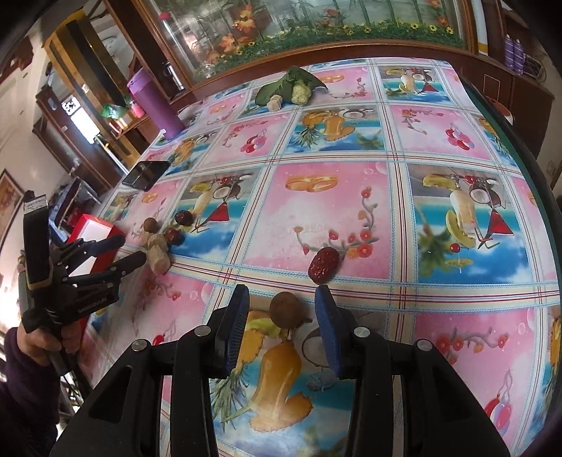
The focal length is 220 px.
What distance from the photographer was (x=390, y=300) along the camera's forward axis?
131 mm

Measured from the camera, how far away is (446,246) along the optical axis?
5.21 inches

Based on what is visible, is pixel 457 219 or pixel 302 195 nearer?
pixel 457 219

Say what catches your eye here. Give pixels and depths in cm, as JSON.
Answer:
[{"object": "lone date", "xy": [322, 264], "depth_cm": 14.7}]

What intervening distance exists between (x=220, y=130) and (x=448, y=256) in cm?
41.6

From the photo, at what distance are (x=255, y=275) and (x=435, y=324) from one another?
0.146 metres

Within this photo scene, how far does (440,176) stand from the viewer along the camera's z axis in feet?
0.543

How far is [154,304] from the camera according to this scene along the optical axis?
0.198 meters

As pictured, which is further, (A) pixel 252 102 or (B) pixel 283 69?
(B) pixel 283 69

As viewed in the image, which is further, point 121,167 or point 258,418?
point 121,167

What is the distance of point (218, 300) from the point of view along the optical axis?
6.96 inches

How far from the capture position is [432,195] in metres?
0.160

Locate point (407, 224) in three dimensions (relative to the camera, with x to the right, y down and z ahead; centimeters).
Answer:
(10.6, -0.9, 15.6)

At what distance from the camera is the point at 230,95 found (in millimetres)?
468

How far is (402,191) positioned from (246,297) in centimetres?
16.3

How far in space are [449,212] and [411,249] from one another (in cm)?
5.6

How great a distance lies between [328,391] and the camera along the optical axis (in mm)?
111

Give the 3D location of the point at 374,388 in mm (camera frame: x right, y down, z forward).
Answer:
(29, 46, 48)
